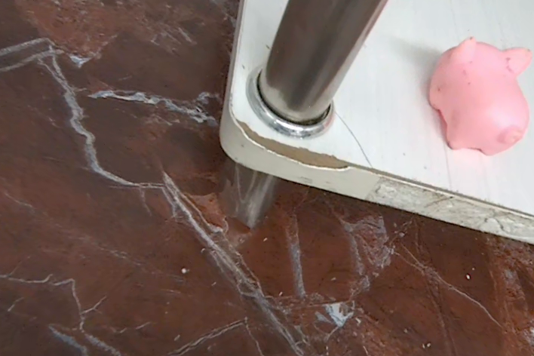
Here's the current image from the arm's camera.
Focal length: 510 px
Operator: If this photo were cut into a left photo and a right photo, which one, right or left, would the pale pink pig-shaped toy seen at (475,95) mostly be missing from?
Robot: Left
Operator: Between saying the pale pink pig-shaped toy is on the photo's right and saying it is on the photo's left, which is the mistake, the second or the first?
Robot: The second
